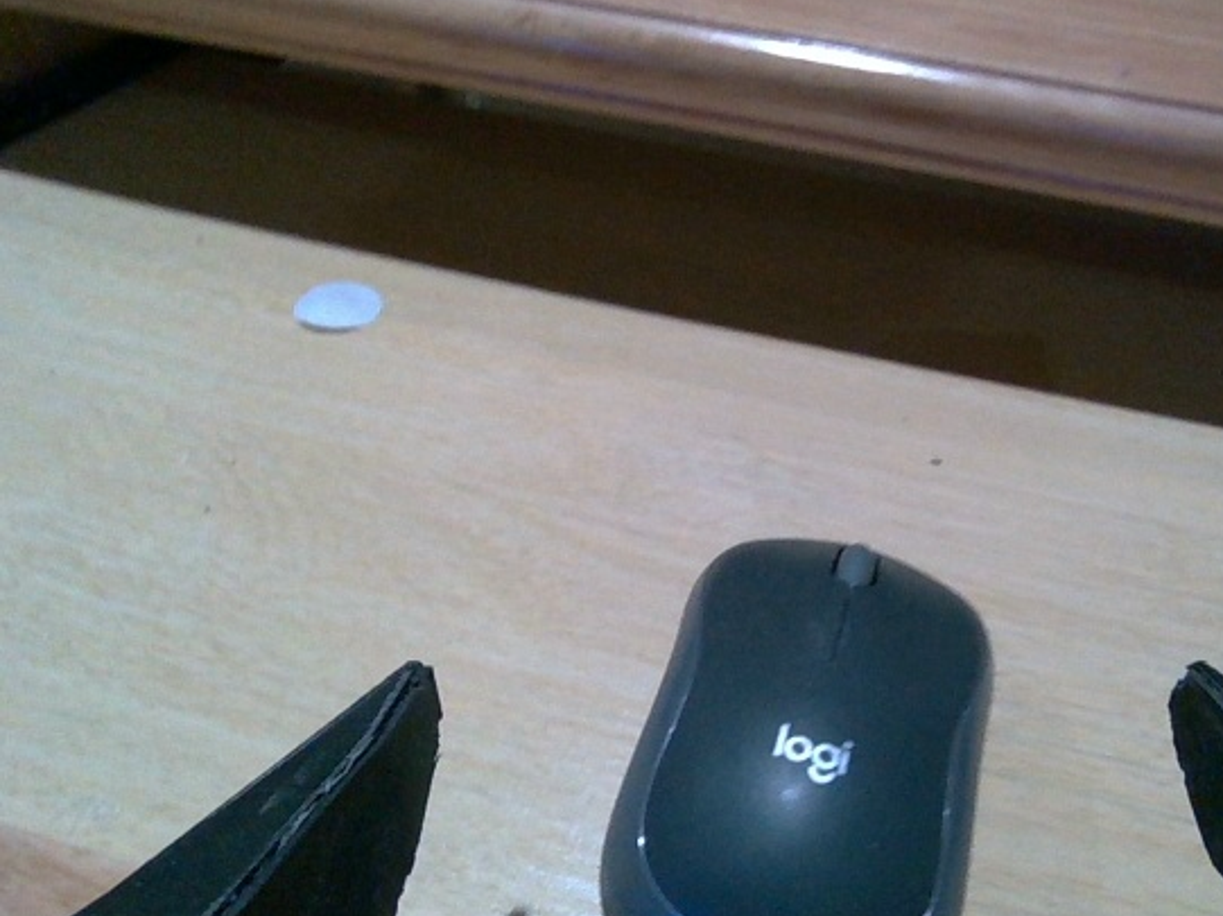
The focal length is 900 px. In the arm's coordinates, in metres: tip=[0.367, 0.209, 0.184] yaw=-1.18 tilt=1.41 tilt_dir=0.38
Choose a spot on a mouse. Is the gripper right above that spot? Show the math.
Mouse: at (803, 783)
Spot straight below the gripper: (761, 875)
Offset right in the image ≈ 0.006 m
Offset up in the image ≈ 0.013 m
Image right, in the arm's axes = (cos(yaw), sin(yaw)) = (cos(-1.18), sin(-1.18)) = (0.381, -0.925)
Image up, in the arm's axes = (-sin(yaw), cos(yaw)) = (0.925, 0.381)
Move = offset right × image right + offset up × image up = 0.006 × (0.381, -0.925) + 0.013 × (0.925, 0.381) = (0.014, -0.001) m
Target = tip + move = (0.367, 0.209) + (0.014, -0.001) = (0.381, 0.208) m
Length of the move = √(0.014² + (-0.001)²) = 0.014 m
Lined up (within 0.02 m)? 0.014 < 0.02, so yes
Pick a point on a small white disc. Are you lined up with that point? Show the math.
Small white disc: at (342, 308)
Spot straight below the gripper: (761, 875)
Offset right in the image ≈ -0.118 m
Offset up in the image ≈ 0.176 m
Image right, in the arm's axes = (cos(yaw), sin(yaw)) = (cos(-1.18), sin(-1.18)) = (0.381, -0.925)
Image up, in the arm's axes = (-sin(yaw), cos(yaw)) = (0.925, 0.381)
Move = offset right × image right + offset up × image up = -0.118 × (0.381, -0.925) + 0.176 × (0.925, 0.381) = (0.118, 0.176) m
Target = tip + move = (0.367, 0.209) + (0.118, 0.176) = (0.485, 0.385) m
Length of the move = √(0.118² + 0.176²) = 0.212 m
Lined up (within 0.02 m)? 0.212 ≥ 0.02, so no
